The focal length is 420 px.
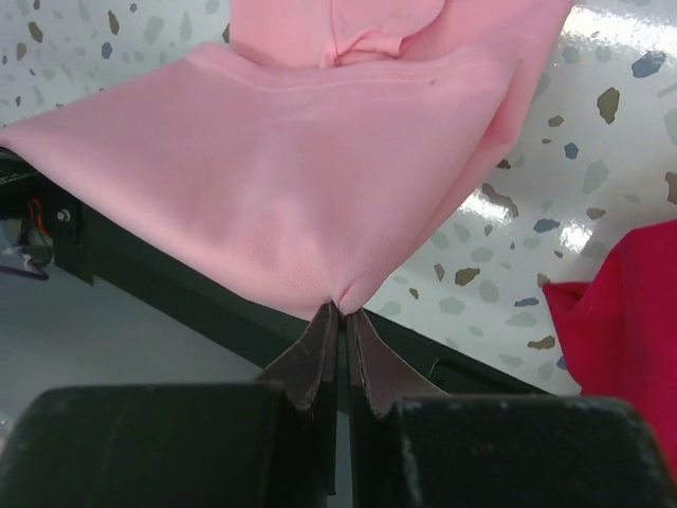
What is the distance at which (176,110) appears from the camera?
0.789 feet

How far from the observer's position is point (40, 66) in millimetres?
418

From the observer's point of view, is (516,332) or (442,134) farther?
(516,332)

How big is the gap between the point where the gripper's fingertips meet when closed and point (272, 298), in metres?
0.027

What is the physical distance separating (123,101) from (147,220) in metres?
0.108

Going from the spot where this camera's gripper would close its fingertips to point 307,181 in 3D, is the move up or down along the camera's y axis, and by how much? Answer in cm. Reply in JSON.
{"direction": "up", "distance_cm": 5.2}

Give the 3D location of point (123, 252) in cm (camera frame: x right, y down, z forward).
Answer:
(-24.5, -0.9, 45.2)

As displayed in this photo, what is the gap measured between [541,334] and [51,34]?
20.28 inches

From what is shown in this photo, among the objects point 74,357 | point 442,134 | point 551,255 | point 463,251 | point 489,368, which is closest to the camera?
point 442,134

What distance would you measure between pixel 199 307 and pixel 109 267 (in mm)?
130

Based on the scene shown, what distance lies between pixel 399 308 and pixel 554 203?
140 millimetres

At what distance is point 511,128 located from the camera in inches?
8.80

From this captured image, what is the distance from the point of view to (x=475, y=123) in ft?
0.621

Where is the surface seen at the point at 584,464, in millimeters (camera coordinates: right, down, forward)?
(17, 15, 30)

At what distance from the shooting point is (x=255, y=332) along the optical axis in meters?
0.409

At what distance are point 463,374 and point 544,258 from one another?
112 millimetres

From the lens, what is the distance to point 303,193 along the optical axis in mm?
173

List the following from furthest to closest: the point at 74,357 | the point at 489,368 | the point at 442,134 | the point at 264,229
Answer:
the point at 74,357, the point at 489,368, the point at 442,134, the point at 264,229

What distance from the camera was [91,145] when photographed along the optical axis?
0.667 feet

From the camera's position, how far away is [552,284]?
0.285 metres

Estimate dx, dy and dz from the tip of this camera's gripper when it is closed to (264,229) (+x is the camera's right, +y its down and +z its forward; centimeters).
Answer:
(-3.0, -3.0, 1.2)

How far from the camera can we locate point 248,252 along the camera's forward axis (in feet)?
0.514

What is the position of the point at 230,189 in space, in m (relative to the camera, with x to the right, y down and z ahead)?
(-0.052, -0.031, 0.185)

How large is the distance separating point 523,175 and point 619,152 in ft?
0.179

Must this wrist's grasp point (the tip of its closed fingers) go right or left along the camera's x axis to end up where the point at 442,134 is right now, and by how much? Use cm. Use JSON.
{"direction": "right", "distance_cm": 4.5}

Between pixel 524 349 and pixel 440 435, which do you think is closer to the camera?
pixel 440 435

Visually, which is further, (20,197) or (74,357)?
(74,357)
